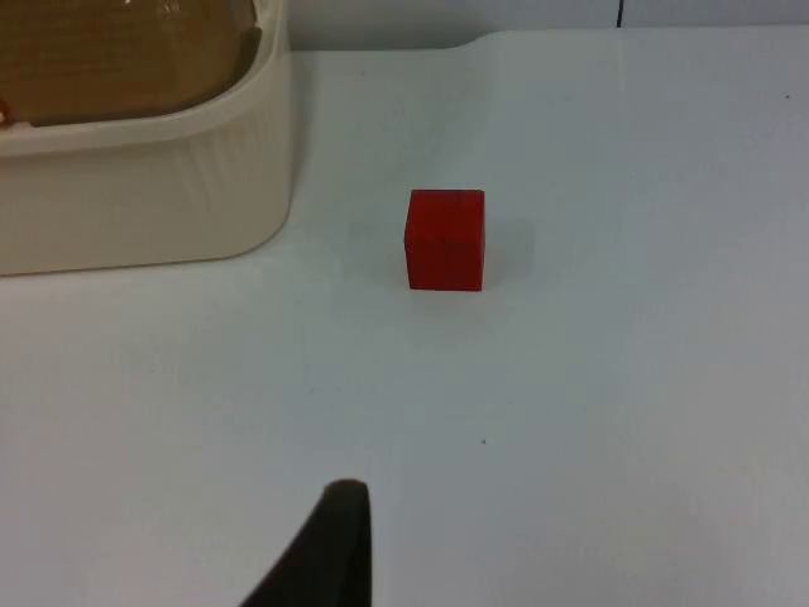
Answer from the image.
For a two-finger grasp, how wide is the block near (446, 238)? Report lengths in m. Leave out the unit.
0.049

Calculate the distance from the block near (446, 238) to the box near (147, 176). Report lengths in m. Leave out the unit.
0.191

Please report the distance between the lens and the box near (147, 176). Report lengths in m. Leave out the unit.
0.484

